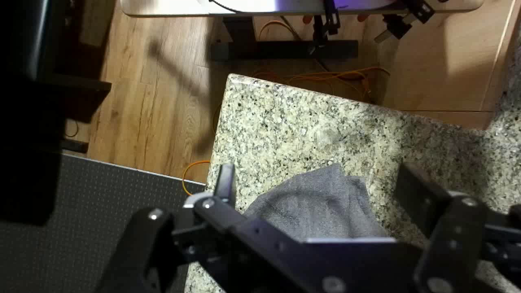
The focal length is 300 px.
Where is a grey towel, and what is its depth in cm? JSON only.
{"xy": [311, 207], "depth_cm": 60.5}
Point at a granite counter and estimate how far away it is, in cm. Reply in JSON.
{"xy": [293, 126], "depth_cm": 62.2}
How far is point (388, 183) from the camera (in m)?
0.634
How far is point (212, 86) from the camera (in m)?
1.475
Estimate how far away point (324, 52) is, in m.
1.410
